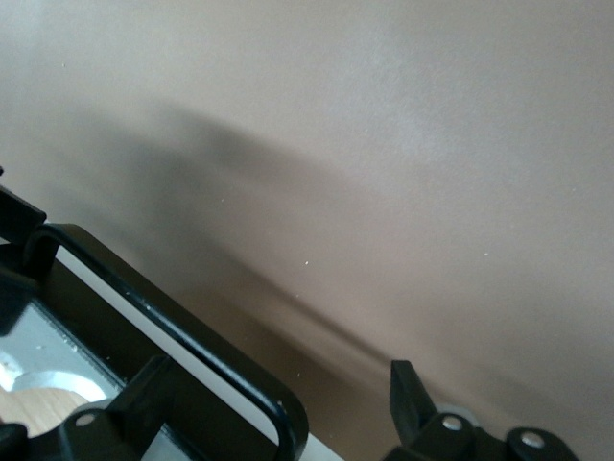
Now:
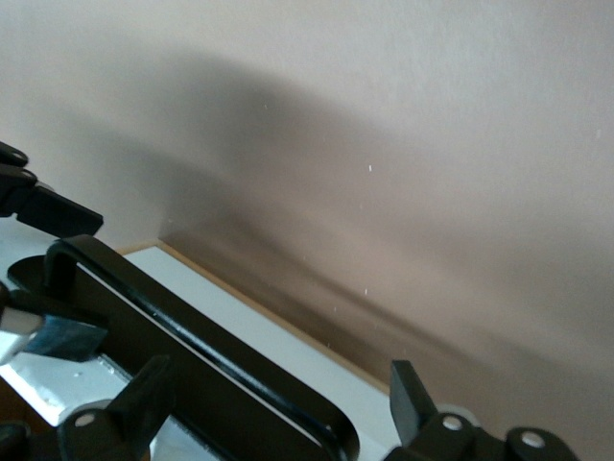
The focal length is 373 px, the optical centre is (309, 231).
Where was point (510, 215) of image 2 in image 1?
[421, 318]
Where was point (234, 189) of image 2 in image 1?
[190, 270]
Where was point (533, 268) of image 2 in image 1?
[440, 367]
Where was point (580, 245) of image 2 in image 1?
[477, 350]
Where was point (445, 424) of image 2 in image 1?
on the gripper
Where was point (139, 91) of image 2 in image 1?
[116, 174]
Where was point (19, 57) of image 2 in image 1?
[14, 131]
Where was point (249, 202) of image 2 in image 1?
[202, 283]
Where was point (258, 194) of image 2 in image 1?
[210, 277]
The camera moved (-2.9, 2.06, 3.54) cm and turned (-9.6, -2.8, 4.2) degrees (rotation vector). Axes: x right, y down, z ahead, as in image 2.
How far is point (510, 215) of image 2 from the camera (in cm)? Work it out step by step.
In image 1: (421, 318)
Lens distortion: small
Without the rotation = (421, 318) rotated by (9.6, 2.8, -4.2) degrees = (442, 246)
Parallax in x = 442 - 510 = -68 px
Pixels from centre = 442 - 309 = 133 px
Depth = (focal length * move right - pixels from centre * move ahead) / parallax = (373 * (-2.9) - 133 * 3.54) / (-68) = (-1081.7 - 470.82) / (-68) = -1552.52 / (-68) = 22.8 cm
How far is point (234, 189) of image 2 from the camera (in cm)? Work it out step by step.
In image 1: (190, 270)
Lens distortion: small
Without the rotation = (190, 270) rotated by (9.6, 2.8, -4.2) degrees = (211, 215)
Parallax in y = 215 - 189 = 26 px
Pixels from centre = 215 - 231 = -16 px
Depth = (focal length * move down - pixels from centre * move ahead) / parallax = (373 * 2.06 - (-16) * 3.54) / 26 = (768.38 - (-56.64)) / 26 = 825.02 / 26 = 31.7 cm
